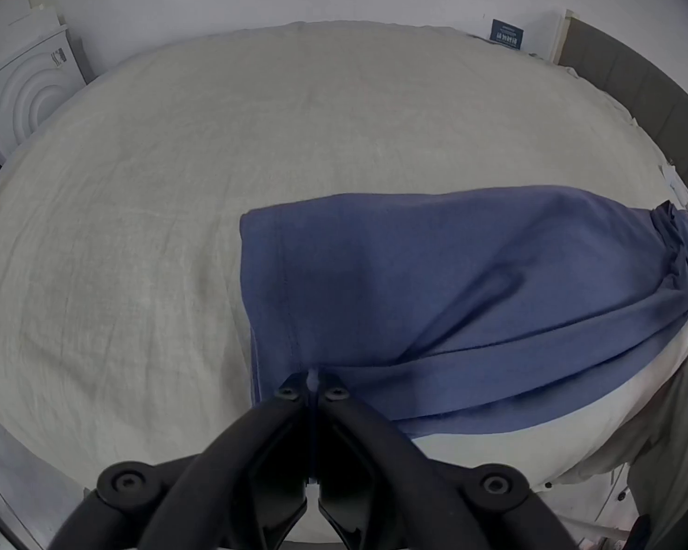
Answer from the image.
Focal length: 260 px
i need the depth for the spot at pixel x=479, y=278 5.6 in.
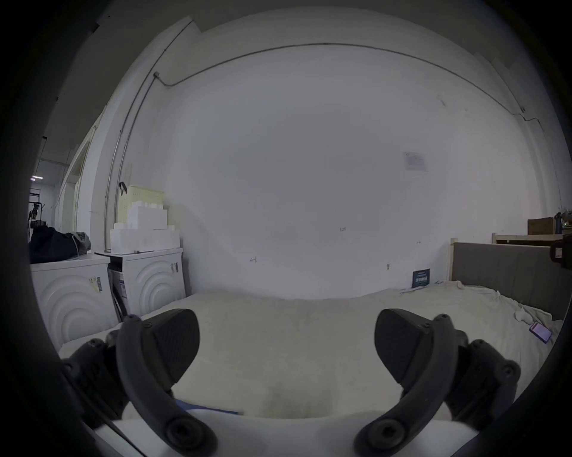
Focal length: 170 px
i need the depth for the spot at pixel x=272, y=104 48.5 in.
